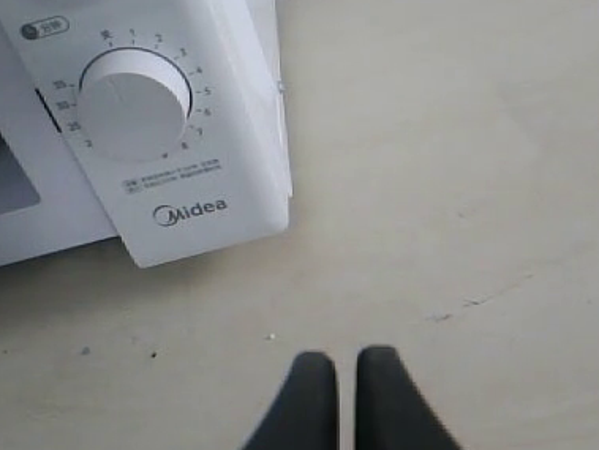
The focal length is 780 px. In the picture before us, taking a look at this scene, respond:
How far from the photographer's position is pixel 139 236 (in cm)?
38.3

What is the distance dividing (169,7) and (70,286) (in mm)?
188

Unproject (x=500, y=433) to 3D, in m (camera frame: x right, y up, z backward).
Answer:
(0.074, -0.077, -0.289)

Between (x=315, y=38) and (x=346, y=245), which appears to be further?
(x=315, y=38)

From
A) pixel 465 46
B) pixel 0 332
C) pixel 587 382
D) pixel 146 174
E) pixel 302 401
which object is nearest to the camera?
pixel 302 401

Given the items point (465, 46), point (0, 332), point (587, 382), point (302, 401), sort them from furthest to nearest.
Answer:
point (465, 46), point (0, 332), point (587, 382), point (302, 401)

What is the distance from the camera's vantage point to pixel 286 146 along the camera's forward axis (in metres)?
0.48

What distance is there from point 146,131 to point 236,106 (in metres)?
0.04

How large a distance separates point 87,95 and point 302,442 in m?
0.26

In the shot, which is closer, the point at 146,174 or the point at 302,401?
the point at 302,401

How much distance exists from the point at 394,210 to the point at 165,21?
0.16 metres

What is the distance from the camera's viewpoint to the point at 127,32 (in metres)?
0.31

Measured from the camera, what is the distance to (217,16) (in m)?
0.32

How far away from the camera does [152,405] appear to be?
1.153 feet

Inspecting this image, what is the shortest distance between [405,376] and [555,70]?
1.306ft

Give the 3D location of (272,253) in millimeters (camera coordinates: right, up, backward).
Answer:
(-14, -15, -406)

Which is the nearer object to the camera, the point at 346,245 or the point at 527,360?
the point at 527,360

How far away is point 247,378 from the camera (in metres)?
0.35

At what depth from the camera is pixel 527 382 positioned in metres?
0.30

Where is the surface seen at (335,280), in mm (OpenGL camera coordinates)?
(18, -27, -377)

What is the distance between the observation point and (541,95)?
0.44 m

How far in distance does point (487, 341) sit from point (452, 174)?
11.8cm

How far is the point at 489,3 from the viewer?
1.795 ft
